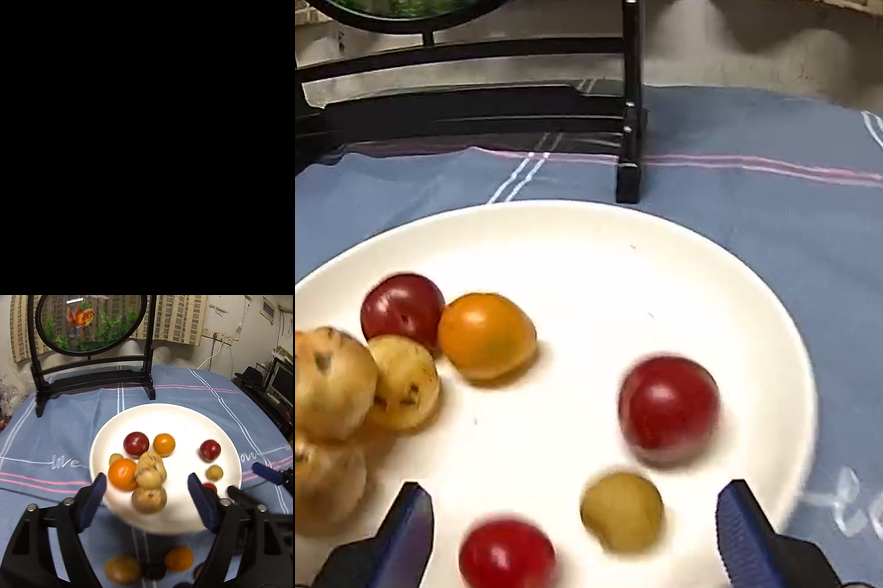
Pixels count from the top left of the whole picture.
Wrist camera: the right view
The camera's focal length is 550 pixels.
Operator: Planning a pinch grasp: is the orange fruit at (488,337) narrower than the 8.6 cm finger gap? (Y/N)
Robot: Y.
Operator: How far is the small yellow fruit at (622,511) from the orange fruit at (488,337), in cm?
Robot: 9.7 cm.
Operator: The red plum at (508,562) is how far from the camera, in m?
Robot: 0.152 m.
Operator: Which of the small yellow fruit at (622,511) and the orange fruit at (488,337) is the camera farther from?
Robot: The orange fruit.
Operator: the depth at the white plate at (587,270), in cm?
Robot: 28.9 cm.
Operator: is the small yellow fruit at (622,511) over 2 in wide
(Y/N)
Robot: N.
